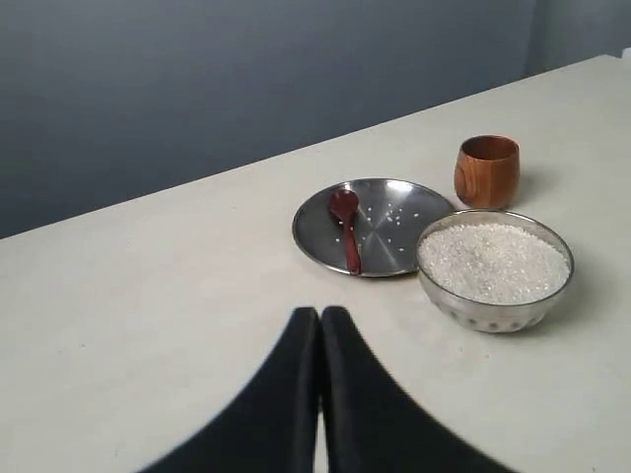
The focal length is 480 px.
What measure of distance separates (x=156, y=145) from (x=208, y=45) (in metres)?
0.215

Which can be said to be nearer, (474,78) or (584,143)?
(584,143)

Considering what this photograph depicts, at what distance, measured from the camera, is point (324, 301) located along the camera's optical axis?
51.2 cm

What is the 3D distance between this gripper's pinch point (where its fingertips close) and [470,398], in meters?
0.333

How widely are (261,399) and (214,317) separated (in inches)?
17.71

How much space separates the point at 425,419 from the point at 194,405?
0.398 metres

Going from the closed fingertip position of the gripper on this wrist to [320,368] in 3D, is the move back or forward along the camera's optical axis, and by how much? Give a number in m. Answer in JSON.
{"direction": "back", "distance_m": 0.025}

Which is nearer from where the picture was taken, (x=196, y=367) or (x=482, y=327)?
(x=482, y=327)

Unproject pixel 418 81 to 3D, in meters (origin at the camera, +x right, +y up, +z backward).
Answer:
(0.255, 0.324, -1.183)

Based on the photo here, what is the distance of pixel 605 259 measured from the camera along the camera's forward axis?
1.707ft

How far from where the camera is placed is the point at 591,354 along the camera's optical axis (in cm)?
42.6

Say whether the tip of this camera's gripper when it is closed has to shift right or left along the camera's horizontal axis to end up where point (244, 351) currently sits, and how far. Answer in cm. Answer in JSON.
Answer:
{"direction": "left", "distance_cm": 6.9}

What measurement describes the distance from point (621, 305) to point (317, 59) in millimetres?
744

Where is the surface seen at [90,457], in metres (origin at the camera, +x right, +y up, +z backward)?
(-0.180, -0.196, -0.396)

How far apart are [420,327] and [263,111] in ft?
2.200

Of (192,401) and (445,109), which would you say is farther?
(445,109)

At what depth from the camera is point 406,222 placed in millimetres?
606

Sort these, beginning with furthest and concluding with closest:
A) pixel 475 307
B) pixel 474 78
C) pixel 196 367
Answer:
pixel 474 78 → pixel 196 367 → pixel 475 307

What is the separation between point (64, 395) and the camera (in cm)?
44.9

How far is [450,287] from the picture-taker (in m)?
0.428

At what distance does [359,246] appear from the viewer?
57.6 centimetres

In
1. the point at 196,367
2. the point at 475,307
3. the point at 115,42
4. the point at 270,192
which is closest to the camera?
the point at 475,307

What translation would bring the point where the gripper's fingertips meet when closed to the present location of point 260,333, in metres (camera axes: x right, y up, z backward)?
(-0.054, -0.087, -0.365)

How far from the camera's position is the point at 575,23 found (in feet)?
4.264

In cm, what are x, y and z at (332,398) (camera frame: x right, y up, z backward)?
(0.3, -3.1, -8.3)

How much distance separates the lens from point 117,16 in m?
0.809

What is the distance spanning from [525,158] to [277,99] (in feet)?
1.699
